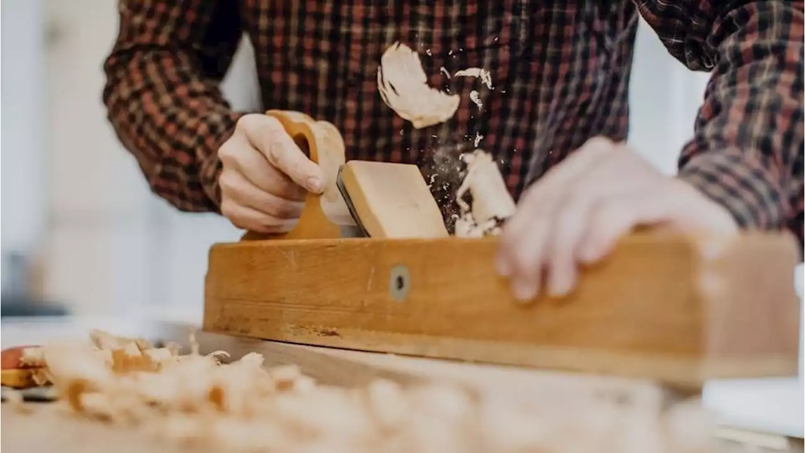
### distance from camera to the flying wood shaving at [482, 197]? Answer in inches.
In camera coordinates, the flying wood shaving at [482, 197] has a depth of 43.4 inches.

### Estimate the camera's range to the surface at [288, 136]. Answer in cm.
The depth of the surface at [288, 136] is 117.4 centimetres.

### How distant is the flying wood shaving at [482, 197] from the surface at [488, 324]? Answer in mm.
The estimated distance from the flying wood shaving at [482, 197] to the surface at [488, 324] is 203 millimetres.

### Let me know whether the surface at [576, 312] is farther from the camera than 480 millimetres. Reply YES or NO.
YES

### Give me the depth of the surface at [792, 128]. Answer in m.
Measured from the camera, the surface at [792, 128] is 0.934 metres away.

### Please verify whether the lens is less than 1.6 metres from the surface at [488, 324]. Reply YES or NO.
YES

